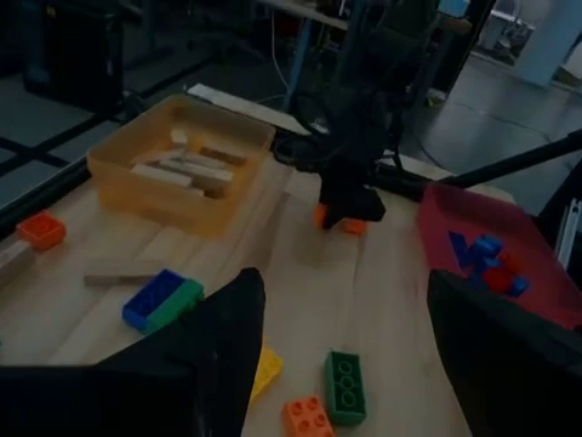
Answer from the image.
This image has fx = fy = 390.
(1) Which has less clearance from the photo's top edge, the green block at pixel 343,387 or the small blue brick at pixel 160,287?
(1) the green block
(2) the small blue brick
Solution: (2)
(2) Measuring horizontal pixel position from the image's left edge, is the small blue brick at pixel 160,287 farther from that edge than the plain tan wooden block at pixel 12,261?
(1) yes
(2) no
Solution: (1)
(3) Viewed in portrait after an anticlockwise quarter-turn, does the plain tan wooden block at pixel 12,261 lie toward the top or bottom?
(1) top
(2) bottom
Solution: (2)
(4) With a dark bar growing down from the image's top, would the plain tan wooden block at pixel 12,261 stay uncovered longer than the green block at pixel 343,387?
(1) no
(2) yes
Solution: (1)
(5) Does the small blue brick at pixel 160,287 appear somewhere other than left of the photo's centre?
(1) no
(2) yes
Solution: (1)
